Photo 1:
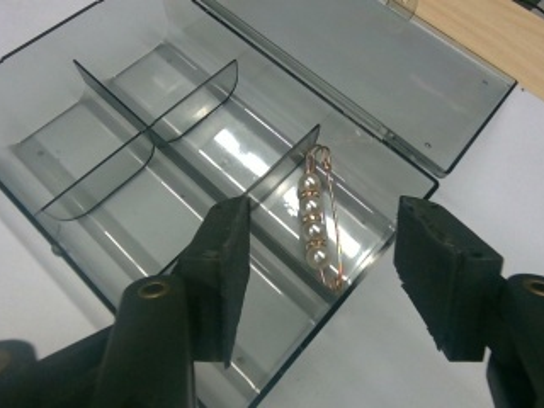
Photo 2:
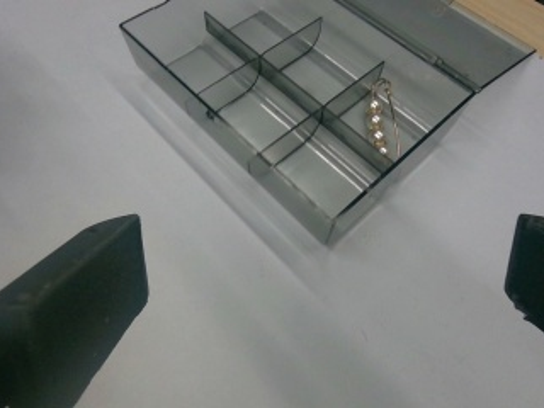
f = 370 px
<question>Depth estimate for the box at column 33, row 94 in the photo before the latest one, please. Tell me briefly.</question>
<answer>191 millimetres.</answer>
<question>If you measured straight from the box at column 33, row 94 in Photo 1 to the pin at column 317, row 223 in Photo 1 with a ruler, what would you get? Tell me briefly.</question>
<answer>157 millimetres or so.</answer>
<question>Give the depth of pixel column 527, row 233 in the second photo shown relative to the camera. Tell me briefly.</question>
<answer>Close to 80 millimetres.</answer>
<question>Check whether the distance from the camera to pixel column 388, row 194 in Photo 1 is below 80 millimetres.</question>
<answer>no</answer>
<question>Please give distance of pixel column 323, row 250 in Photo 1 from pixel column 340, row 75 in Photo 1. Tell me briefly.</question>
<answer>About 113 millimetres.</answer>
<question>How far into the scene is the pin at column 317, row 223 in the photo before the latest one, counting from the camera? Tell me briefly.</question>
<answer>I'd say 182 millimetres.</answer>
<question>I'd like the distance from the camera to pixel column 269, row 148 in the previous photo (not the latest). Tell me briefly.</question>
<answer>Looks like 201 millimetres.</answer>
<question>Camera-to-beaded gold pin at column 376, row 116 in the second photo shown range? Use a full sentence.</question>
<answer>The camera is 243 millimetres from the beaded gold pin at column 376, row 116 in the second photo shown.</answer>
